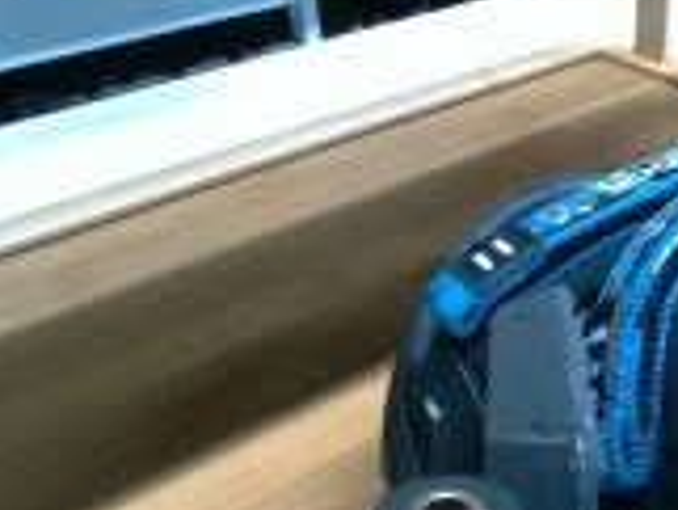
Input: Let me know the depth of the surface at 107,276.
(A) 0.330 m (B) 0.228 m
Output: A
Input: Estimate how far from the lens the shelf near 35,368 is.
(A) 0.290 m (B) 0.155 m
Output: A
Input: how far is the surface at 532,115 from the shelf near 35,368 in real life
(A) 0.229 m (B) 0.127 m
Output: A
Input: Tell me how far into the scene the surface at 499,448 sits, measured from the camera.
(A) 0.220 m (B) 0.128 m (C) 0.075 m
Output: C
